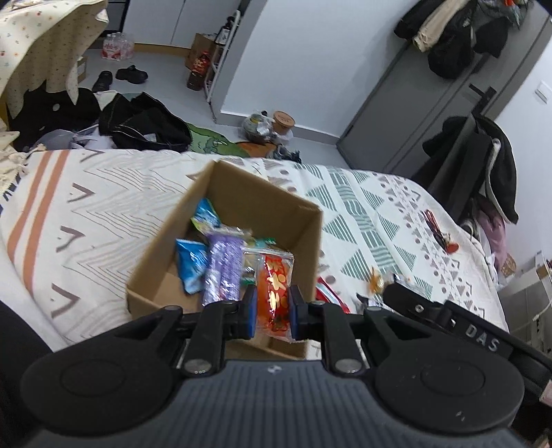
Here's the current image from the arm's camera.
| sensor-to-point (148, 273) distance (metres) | 0.208 |
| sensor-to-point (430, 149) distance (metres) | 0.908 |
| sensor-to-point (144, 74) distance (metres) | 1.288 |
